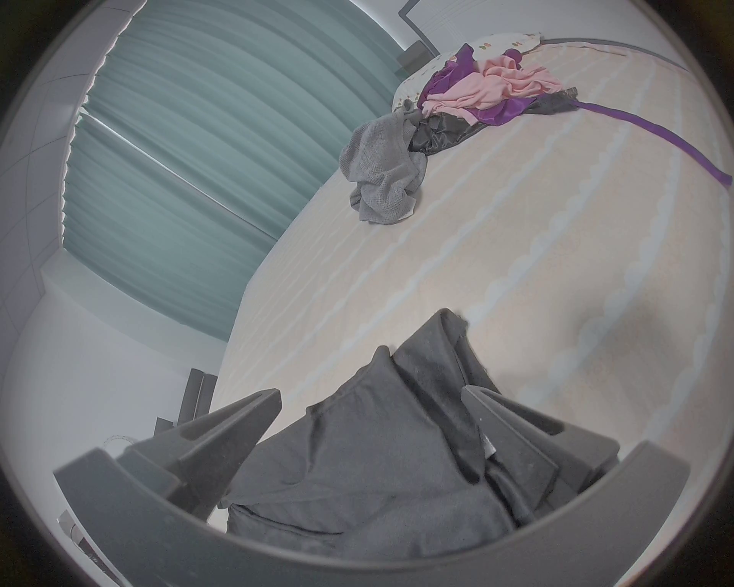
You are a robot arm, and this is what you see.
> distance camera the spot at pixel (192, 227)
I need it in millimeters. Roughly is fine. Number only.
1249
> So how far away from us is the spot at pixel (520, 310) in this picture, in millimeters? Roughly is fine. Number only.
126
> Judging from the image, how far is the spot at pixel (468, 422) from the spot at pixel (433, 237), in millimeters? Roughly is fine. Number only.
195
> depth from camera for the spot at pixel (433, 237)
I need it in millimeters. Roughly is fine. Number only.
228
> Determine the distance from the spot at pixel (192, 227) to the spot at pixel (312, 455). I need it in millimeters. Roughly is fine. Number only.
1886
